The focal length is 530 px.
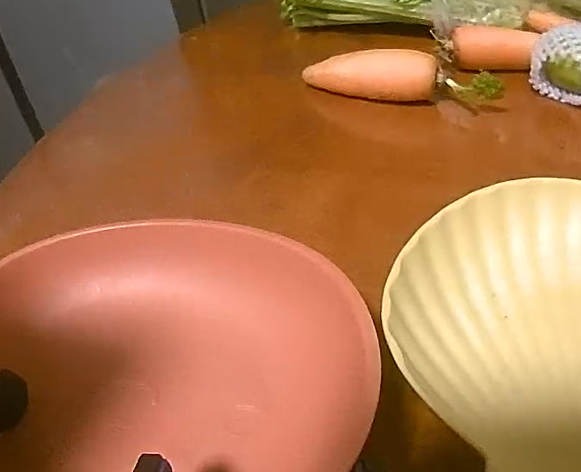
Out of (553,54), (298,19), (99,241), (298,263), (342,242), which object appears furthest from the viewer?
(298,19)

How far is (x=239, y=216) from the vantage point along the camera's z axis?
0.251 m

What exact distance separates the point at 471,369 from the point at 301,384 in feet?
0.183

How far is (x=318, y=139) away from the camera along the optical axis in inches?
11.58

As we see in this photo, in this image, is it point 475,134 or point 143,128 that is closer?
point 475,134

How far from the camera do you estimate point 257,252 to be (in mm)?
179

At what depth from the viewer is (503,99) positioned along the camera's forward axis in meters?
0.310

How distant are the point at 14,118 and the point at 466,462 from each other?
1.285 m

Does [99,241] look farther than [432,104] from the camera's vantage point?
No

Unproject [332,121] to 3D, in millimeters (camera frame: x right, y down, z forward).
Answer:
(25, -68, 308)

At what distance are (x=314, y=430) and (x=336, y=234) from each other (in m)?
0.109

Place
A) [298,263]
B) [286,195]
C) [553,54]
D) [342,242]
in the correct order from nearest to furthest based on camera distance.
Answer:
1. [298,263]
2. [342,242]
3. [286,195]
4. [553,54]

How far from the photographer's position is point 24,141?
1.186 metres

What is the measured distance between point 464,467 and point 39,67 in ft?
3.646

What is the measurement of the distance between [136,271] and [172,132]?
0.526 feet

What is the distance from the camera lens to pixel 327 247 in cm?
22.5

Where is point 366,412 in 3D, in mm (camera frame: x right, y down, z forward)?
(19, 42, 121)

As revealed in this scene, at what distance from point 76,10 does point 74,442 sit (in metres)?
0.911

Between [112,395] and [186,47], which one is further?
[186,47]

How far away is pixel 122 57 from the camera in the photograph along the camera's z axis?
90.2 centimetres

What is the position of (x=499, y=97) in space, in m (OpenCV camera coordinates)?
(0.120, -0.084, 0.285)

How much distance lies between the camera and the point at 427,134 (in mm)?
285

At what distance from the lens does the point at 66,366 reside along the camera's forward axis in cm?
17.4
